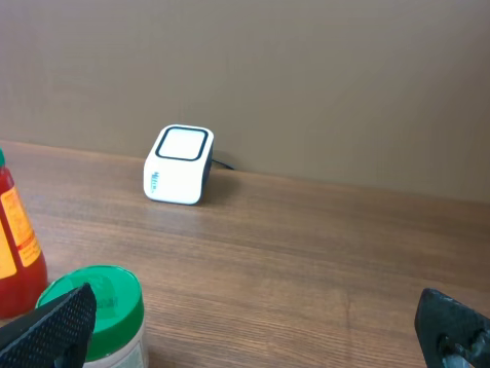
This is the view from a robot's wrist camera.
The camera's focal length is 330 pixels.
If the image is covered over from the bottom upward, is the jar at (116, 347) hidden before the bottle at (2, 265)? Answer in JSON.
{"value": "yes"}

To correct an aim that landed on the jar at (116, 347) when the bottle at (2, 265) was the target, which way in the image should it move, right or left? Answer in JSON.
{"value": "left"}

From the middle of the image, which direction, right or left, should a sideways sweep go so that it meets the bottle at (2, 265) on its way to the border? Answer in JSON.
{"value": "left"}

